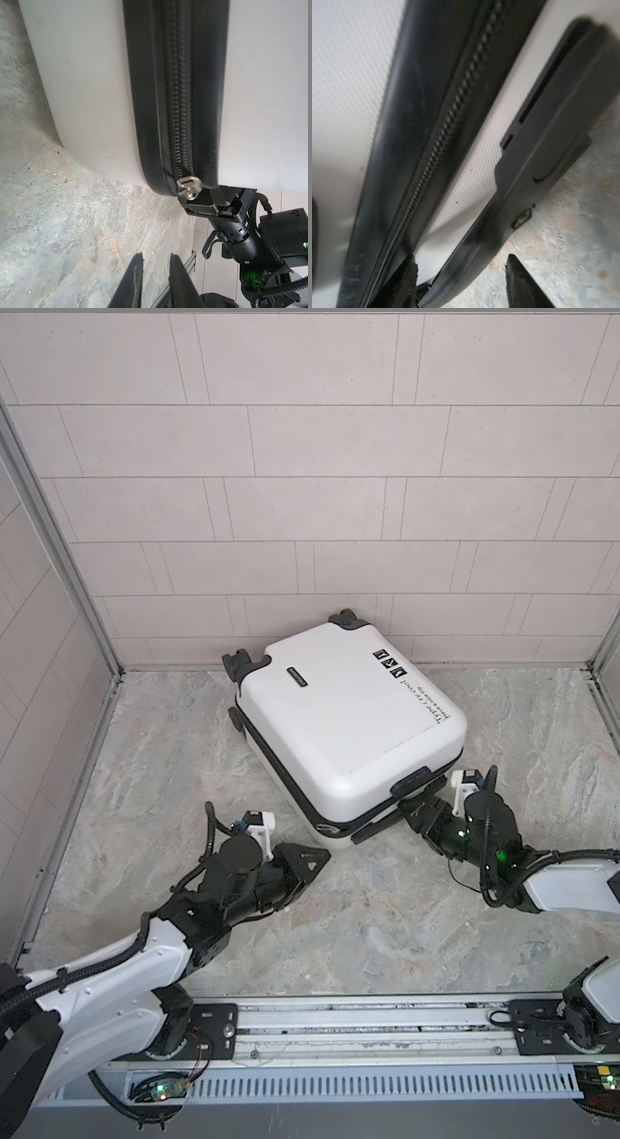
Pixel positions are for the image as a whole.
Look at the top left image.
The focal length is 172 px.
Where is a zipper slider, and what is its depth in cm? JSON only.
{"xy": [188, 187], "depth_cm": 9.2}
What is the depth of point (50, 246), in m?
0.142
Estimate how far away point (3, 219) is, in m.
0.112
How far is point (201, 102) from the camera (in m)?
0.068
